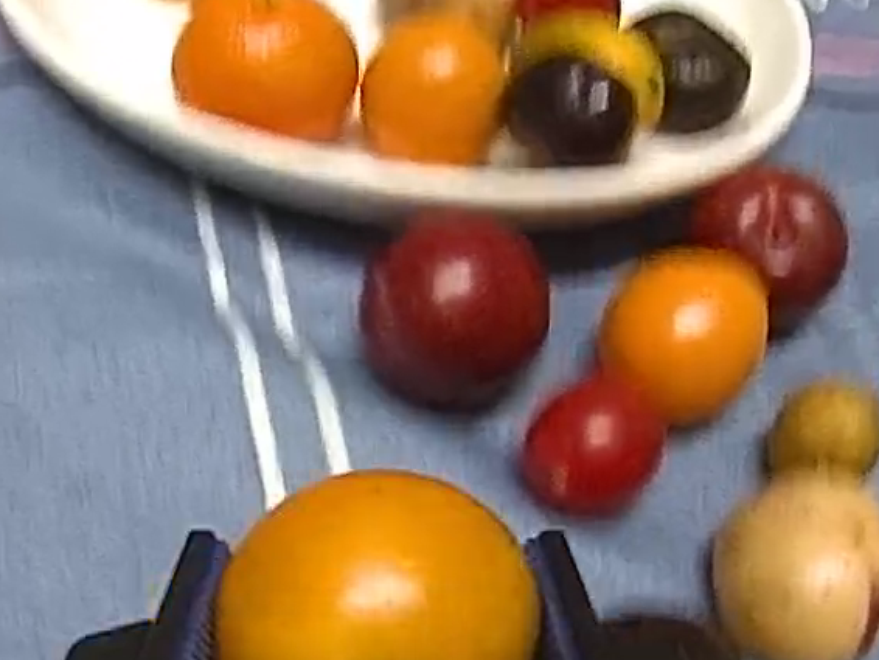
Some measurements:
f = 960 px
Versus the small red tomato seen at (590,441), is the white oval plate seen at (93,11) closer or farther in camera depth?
farther
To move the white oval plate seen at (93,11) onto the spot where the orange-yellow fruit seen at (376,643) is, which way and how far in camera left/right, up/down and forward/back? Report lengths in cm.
8.3 to the right; 12.2 down; 17.4 back
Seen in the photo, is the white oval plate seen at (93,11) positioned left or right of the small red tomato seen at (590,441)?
left
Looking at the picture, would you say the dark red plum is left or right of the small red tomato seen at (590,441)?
left
